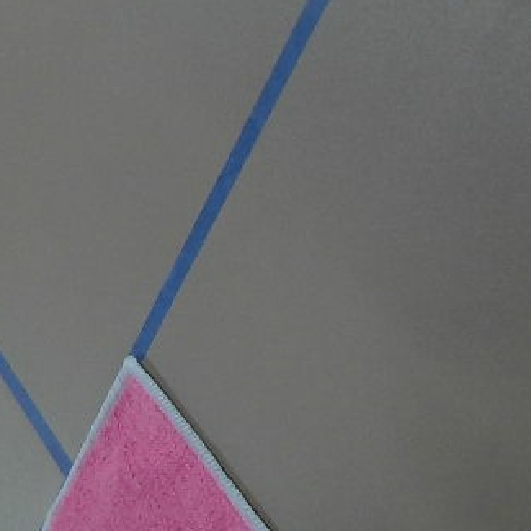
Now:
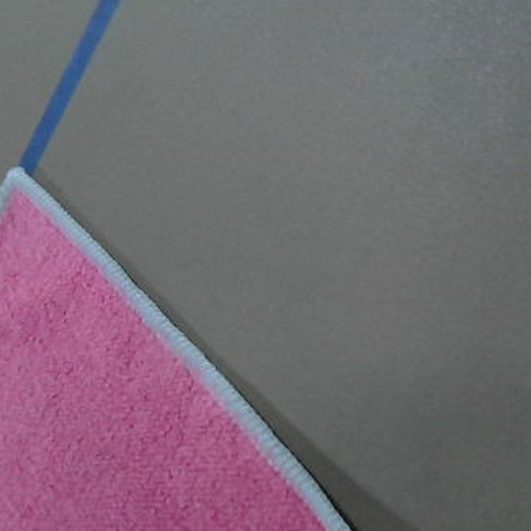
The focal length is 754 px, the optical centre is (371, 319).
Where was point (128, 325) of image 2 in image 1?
[221, 506]
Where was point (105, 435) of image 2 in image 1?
out of view
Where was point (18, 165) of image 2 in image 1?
[132, 354]
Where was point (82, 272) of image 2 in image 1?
[185, 455]
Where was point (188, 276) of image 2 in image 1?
[264, 477]
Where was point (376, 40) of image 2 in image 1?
[399, 333]
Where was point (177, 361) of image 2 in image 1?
out of view
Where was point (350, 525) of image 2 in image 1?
out of view
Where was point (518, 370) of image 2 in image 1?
out of view
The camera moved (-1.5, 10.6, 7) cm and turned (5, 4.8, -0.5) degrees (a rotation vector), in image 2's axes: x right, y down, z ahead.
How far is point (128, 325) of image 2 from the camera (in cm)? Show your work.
Same point in image 1: (221, 506)
Lens distortion: small
Without the rotation = (221, 506) rotated by (-5, -4.8, 0.5) degrees = (147, 581)
Parallax in y = 581 - 325 = 256 px
Pixels from centre = 581 - 319 = 262 px
Depth = (focal length * move down - pixels from centre * move ahead) / parallax = (754 * 10.6 - 262 * 7) / 256 = (7992.4 - 1834) / 256 = 6158.4 / 256 = 24.1 cm
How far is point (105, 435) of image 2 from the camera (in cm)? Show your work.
Same point in image 1: out of view, so can't triangulate
Estimated depth: about 24.1 cm
